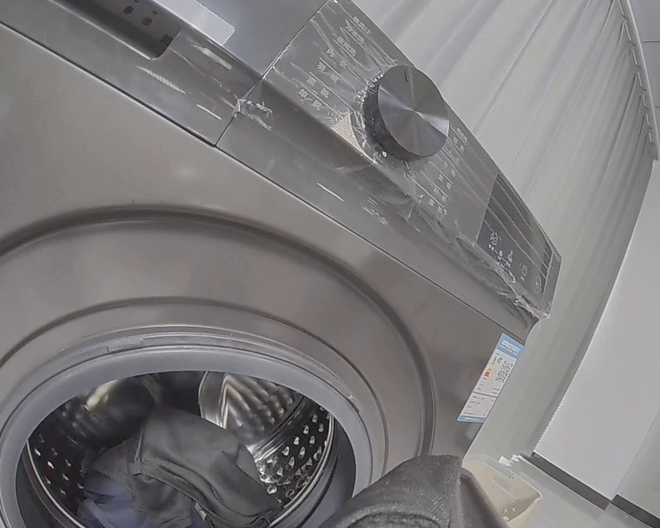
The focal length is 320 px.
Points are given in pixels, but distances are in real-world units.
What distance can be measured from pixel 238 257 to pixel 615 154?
85.72 inches

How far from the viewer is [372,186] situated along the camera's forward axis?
20.0 cm

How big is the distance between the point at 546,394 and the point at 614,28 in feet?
7.620

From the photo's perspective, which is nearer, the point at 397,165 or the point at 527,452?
the point at 397,165

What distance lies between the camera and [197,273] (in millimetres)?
185

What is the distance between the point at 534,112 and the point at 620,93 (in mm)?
1047

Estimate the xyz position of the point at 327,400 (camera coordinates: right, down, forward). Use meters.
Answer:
(-0.005, 0.100, 0.230)

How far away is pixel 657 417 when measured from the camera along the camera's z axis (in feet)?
4.087

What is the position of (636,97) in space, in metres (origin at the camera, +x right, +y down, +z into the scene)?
(1.943, -1.236, 1.397)

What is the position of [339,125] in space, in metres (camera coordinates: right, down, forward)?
(0.003, -0.078, 0.177)

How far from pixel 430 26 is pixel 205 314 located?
98.0 centimetres

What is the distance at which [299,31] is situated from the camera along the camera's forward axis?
160mm

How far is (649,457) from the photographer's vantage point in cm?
118.4

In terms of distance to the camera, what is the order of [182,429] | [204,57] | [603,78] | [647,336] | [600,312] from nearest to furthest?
[204,57]
[182,429]
[603,78]
[647,336]
[600,312]

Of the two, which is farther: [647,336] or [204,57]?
[647,336]

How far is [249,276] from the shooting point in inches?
7.76

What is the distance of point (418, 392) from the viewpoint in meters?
0.273

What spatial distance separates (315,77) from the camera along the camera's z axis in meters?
0.167

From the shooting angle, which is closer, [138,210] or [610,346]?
[138,210]

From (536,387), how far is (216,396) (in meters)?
1.796

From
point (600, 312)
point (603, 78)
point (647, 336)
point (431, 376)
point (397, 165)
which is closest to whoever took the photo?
point (397, 165)

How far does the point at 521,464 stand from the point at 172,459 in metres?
2.345

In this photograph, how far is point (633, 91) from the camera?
134.9cm
